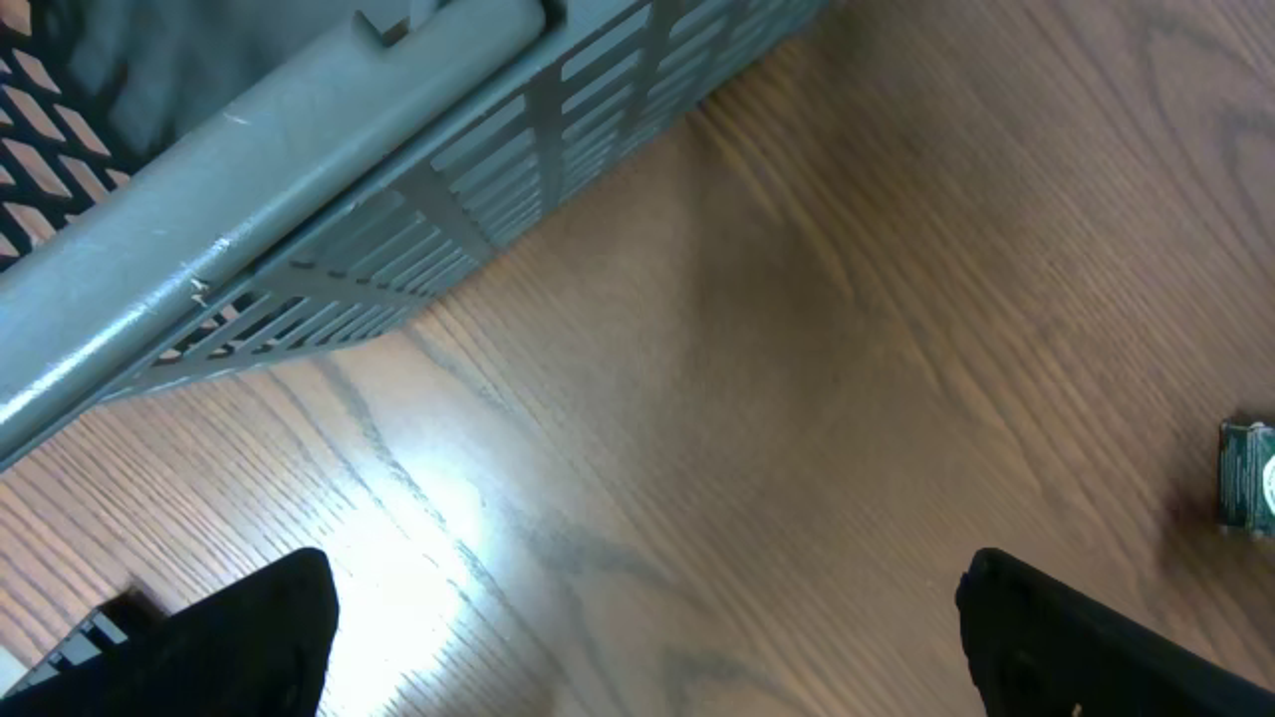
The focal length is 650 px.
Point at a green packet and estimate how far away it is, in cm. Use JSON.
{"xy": [1246, 451], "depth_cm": 37.0}
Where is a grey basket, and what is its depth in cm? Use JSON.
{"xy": [365, 166], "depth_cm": 11.5}
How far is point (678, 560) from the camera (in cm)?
35.7
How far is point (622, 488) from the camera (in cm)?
35.5
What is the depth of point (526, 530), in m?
0.350
